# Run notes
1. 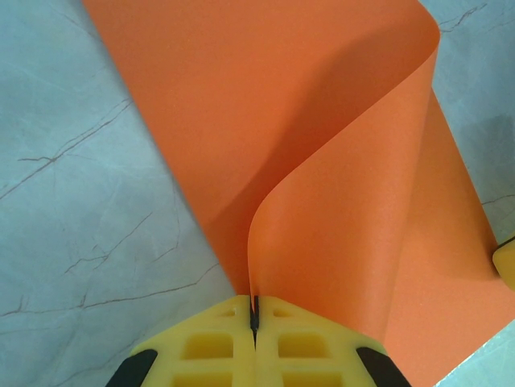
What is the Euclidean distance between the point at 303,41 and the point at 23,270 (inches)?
~4.1 in

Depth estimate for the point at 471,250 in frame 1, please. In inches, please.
The point at 471,250 in frame 1 sits about 4.6 in away.

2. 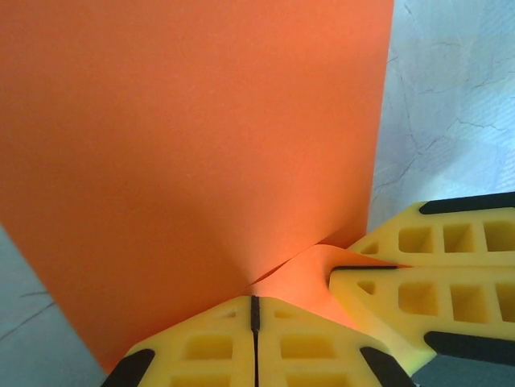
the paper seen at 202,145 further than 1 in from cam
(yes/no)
Yes

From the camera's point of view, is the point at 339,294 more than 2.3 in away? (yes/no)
Yes

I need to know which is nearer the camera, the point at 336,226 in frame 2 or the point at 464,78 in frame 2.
The point at 336,226 in frame 2, it seems.

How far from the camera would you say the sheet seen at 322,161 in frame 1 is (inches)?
Around 3.8 in.

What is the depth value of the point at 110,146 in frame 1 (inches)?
That's 3.4 in.

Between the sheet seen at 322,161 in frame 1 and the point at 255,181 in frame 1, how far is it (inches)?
About 0.8 in.

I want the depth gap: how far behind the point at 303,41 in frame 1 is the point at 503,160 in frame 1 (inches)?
The point at 503,160 in frame 1 is 0.8 in farther back.

